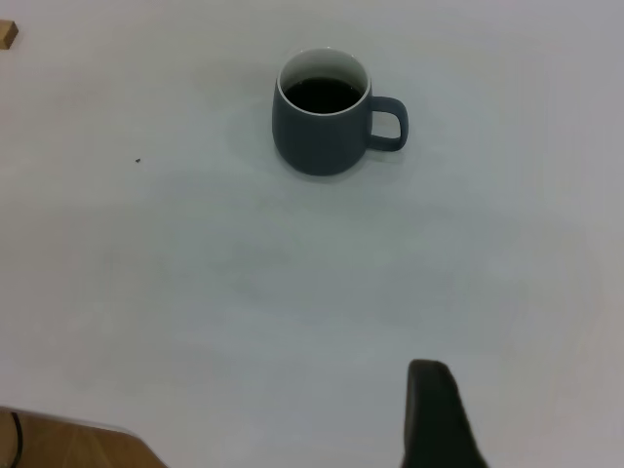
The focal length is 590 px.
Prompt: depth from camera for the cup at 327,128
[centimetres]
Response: Maybe 50.8 cm.

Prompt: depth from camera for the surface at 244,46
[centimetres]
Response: Maybe 65.5 cm.

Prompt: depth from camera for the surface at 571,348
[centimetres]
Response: Maybe 49.7 cm.

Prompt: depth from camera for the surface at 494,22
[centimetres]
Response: Maybe 69.0 cm.

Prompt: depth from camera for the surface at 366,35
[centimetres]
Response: Maybe 67.1 cm.

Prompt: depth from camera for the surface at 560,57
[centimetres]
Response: Maybe 66.6 cm.

